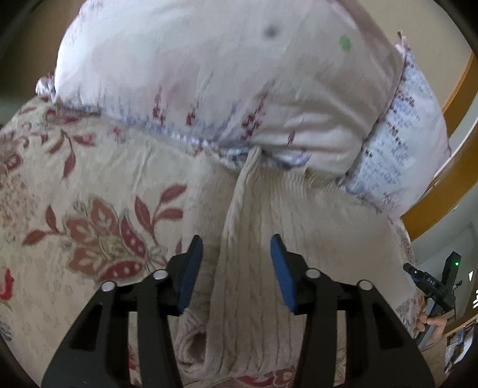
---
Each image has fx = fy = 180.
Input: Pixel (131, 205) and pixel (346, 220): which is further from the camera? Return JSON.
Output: {"answer": "pixel (346, 220)"}
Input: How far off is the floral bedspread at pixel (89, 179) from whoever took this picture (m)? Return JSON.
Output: {"answer_m": 0.132}
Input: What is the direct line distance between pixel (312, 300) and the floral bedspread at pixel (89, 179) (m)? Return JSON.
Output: {"answer_m": 0.194}
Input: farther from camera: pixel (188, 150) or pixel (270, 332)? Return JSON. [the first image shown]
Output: {"answer": "pixel (188, 150)"}
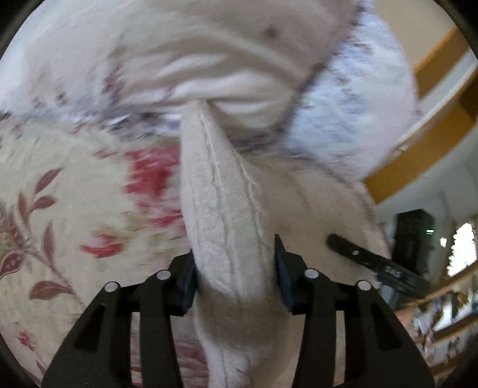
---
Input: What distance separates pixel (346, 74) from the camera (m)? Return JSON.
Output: {"answer_m": 0.222}
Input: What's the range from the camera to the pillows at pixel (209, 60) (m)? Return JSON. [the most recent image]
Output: {"answer_m": 0.136}
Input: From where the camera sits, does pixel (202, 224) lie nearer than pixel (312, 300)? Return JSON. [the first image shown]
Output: {"answer": false}
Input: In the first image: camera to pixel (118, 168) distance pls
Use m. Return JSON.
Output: {"answer_m": 0.156}
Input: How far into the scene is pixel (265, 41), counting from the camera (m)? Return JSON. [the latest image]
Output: {"answer_m": 0.138}
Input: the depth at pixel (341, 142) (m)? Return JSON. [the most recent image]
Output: {"answer_m": 0.320}
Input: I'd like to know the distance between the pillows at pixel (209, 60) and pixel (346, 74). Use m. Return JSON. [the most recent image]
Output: {"answer_m": 0.241}
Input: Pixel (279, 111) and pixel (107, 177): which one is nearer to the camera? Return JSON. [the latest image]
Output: {"answer": "pixel (107, 177)"}
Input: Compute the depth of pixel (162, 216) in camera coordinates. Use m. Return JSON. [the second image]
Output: {"answer_m": 0.147}
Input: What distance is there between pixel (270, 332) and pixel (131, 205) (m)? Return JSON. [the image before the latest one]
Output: {"answer_m": 0.158}
